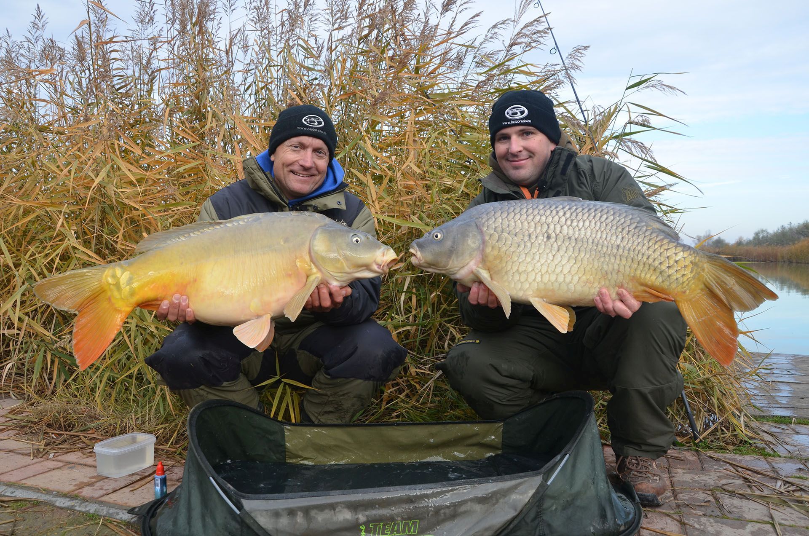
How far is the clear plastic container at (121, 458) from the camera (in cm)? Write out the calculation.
Edges: (96, 462), (154, 448)
Actual size ≈ 19.0 cm
Size in pixels = √((154 − 96)² + (462 − 448)²) = 60 px
Focal length ≈ 590 px
Depth = focal length × actual size ÷ size in pixels = 590 × 19.0 ÷ 60 = 186.8 cm
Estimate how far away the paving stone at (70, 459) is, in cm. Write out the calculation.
Edges: (51, 459), (95, 465)
Actual size ≈ 15.6 cm
Size in pixels = √((95 − 51)² + (465 − 459)²) = 44 px
Depth = focal length × actual size ÷ size in pixels = 590 × 15.6 ÷ 44 = 209.2 cm
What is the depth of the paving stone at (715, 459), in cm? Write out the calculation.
Edges: (703, 453), (729, 468)
Actual size ≈ 10.1 cm
Size in pixels = √((729 − 703)² + (468 − 453)²) = 30 px
Depth = focal length × actual size ÷ size in pixels = 590 × 10.1 ÷ 30 = 198.6 cm
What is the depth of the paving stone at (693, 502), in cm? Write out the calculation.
Edges: (670, 501), (720, 502)
Actual size ≈ 14.2 cm
Size in pixels = √((720 − 670)² + (502 − 501)²) = 50 px
Depth = focal length × actual size ÷ size in pixels = 590 × 14.2 ÷ 50 = 167.6 cm
